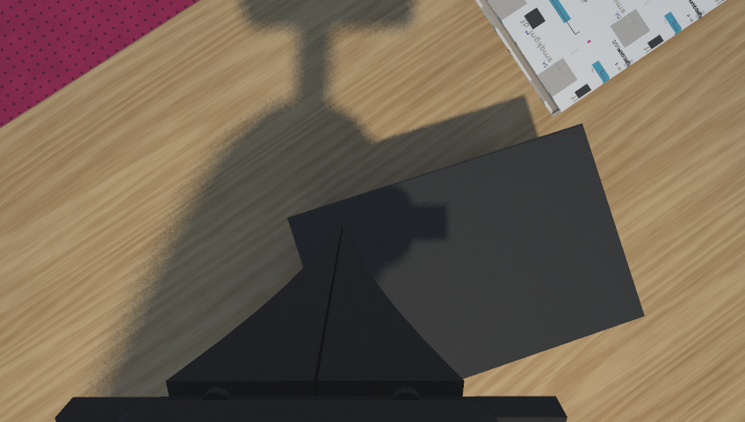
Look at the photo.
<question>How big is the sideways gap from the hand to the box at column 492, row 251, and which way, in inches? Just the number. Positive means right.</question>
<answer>2.7</answer>
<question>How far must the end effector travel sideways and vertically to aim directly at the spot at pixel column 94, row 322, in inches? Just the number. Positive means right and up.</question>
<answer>-6.8, -3.8</answer>
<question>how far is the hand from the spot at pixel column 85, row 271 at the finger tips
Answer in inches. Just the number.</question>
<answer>8.3</answer>
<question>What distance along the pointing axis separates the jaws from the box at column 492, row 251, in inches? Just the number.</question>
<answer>0.6</answer>
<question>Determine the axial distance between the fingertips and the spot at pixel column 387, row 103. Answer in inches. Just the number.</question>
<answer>5.5</answer>
